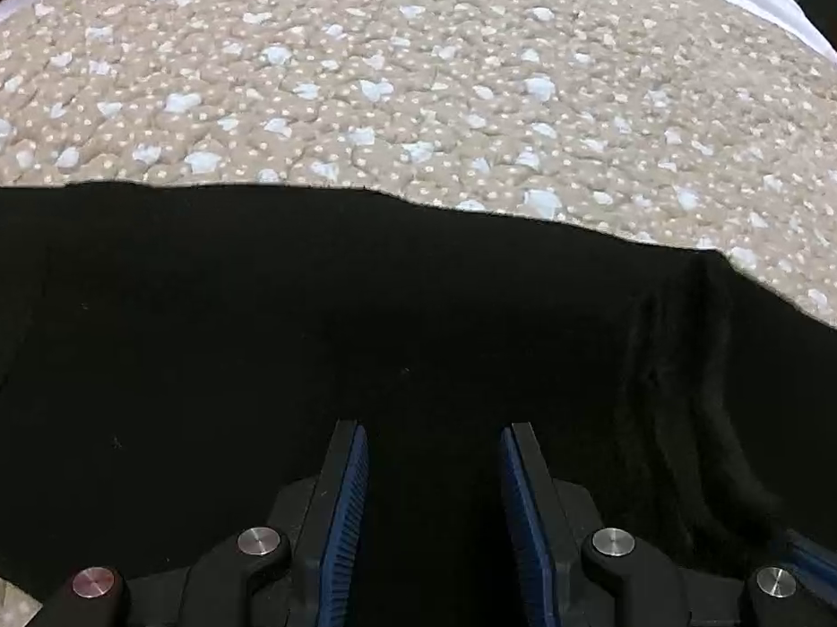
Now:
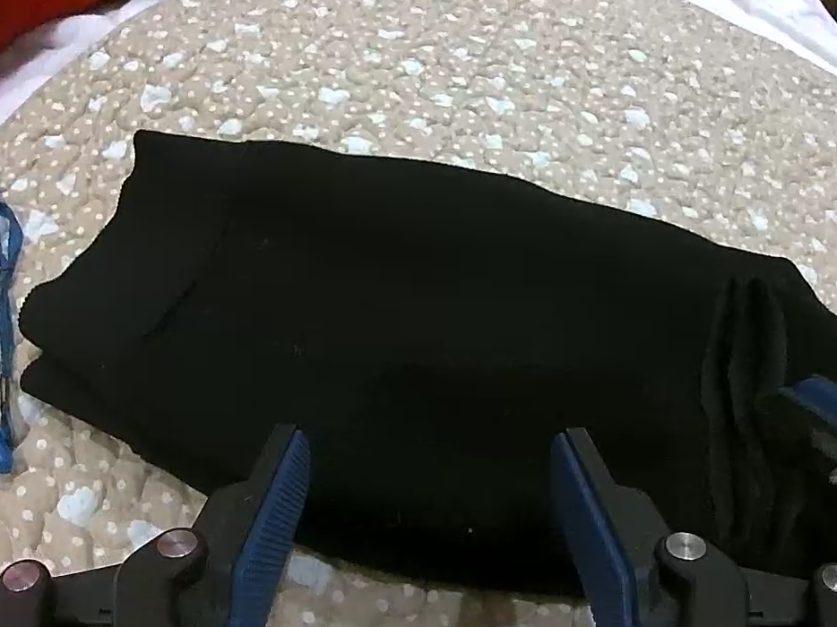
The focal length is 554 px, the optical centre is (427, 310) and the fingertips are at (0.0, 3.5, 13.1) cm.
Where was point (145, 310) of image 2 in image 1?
out of view
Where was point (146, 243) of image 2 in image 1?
out of view
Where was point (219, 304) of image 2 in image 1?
[37, 396]
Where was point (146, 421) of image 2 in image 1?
out of view
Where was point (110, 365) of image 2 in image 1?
out of view
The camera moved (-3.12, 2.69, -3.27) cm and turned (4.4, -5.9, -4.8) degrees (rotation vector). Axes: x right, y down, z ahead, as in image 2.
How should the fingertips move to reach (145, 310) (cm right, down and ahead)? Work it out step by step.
Same point in image 1: out of view, so can't triangulate
Depth ≈ 15.8 cm
Right of the camera ≈ -8.8 cm
Down from the camera ≈ 0.0 cm
Offset = (right, down, depth) − fingertips = (-8.8, 0.0, 15.8) − (0.0, 3.5, 13.1) = (-8.8, -3.5, 2.7) cm
Between the fingers? no
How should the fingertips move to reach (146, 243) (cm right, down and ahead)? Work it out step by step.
Same point in image 1: out of view, so can't triangulate
Depth ≈ 17.6 cm
Right of the camera ≈ -9.9 cm
Down from the camera ≈ -2.4 cm
Offset = (right, down, depth) − fingertips = (-9.9, -2.4, 17.6) − (0.0, 3.5, 13.1) = (-9.9, -5.9, 4.5) cm
Between the fingers? no
